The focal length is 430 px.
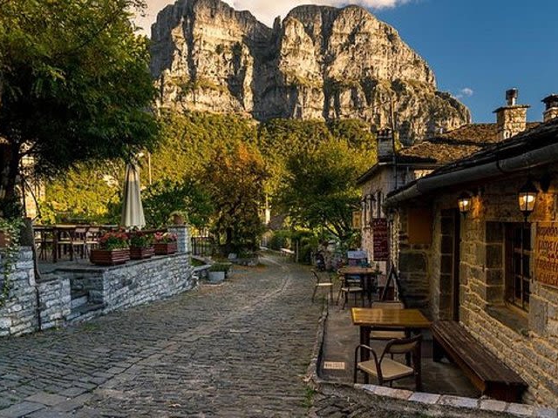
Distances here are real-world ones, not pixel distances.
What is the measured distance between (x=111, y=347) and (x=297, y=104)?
6787 cm

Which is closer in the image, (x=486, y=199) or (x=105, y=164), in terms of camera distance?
(x=486, y=199)

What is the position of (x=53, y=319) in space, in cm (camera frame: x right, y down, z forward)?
(-372, 182, 702)

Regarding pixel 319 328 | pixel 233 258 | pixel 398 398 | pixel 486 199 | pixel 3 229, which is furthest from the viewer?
pixel 233 258

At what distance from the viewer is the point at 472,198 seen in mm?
5519

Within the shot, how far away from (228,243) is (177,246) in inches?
510

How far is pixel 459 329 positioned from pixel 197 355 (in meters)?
3.48

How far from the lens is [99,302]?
28.1 feet

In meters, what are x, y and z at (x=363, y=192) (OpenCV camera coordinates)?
(3.84, -0.74, 19.85)

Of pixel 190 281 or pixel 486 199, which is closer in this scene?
pixel 486 199

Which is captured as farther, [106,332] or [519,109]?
[519,109]

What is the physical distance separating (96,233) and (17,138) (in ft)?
12.1

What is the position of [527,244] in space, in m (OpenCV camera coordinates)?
(2.57, 0.36, 4.52)

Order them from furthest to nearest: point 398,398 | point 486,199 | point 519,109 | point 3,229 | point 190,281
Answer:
point 190,281
point 519,109
point 3,229
point 486,199
point 398,398

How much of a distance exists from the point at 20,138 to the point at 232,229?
16475mm

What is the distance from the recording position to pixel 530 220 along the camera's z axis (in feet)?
13.0

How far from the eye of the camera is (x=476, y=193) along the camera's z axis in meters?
5.32

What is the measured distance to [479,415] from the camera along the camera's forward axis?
3205 millimetres

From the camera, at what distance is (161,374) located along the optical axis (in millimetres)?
5042

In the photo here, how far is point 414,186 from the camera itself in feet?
19.0

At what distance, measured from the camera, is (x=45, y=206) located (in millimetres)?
17057

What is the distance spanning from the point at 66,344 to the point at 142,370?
1706mm

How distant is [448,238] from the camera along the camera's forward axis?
7030mm
